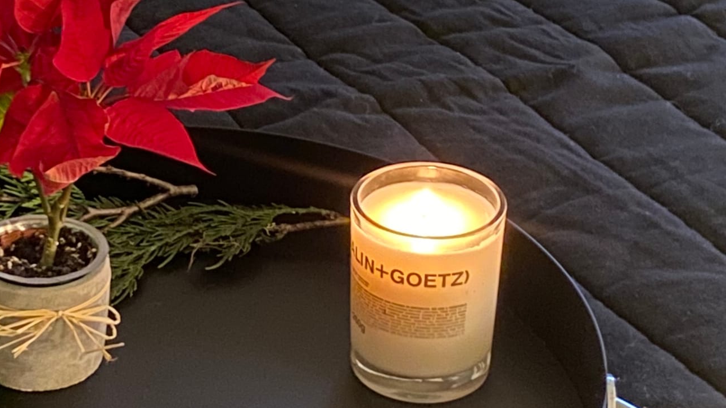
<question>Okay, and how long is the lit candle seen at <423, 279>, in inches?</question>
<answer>I make the lit candle seen at <423, 279> about 4.4 inches.</answer>
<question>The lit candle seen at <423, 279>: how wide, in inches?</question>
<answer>roughly 2.7 inches</answer>
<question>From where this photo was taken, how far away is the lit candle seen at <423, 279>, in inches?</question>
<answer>Approximately 35.1 inches.</answer>
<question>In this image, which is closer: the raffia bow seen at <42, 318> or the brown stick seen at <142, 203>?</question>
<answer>The raffia bow is nearer the lens.</answer>
